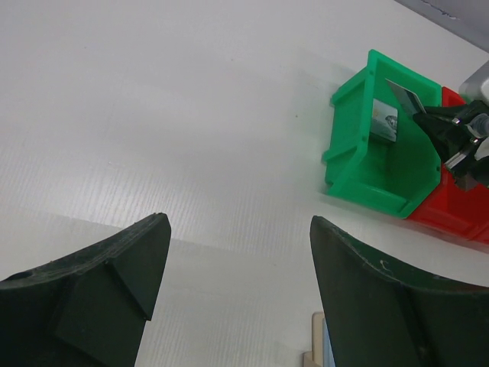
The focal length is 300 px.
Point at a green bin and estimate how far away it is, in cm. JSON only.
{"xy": [390, 179], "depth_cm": 42.2}
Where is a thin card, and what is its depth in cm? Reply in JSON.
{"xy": [411, 105], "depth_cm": 32.9}
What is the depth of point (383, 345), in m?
0.068
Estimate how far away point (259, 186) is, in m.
0.358
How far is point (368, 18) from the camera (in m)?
0.491
